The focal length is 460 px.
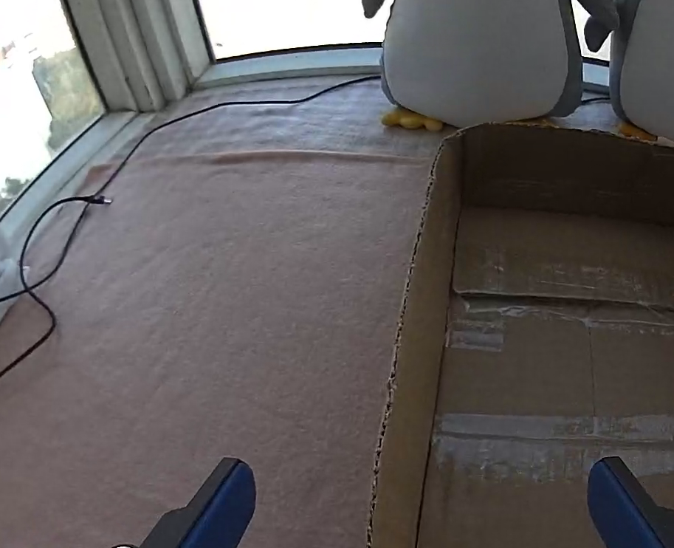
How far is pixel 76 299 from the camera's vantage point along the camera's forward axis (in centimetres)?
32.6

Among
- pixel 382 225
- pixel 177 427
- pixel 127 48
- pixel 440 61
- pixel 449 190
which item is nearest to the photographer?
pixel 177 427

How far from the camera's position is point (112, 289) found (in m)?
0.321

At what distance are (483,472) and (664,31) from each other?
36.0cm

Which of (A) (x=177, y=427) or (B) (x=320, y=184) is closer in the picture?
(A) (x=177, y=427)

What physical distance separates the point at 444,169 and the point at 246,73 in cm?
40.2

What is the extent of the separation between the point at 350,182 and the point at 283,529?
248mm

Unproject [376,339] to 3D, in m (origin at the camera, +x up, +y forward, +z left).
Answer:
(-0.035, 0.240, -0.021)

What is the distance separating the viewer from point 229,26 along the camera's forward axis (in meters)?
0.540

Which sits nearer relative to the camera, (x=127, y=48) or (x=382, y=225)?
(x=382, y=225)

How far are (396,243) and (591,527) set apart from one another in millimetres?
200

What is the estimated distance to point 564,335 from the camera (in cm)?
21.1

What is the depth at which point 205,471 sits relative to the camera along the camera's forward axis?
20.7 cm

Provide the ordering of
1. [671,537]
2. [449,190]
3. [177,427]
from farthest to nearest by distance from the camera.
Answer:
[449,190]
[177,427]
[671,537]

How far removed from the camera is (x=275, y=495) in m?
0.192

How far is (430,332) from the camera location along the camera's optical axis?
0.200 metres

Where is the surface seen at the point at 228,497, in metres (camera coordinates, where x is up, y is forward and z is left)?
(-0.049, 0.092, 0.026)

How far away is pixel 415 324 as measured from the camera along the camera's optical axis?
0.577 feet

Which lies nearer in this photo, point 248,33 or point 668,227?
point 668,227

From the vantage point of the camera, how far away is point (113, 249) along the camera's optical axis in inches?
14.09

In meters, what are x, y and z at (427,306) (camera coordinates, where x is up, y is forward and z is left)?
(-0.014, 0.195, -0.039)

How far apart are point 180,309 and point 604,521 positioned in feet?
0.883

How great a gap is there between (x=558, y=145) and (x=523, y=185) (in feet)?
0.122
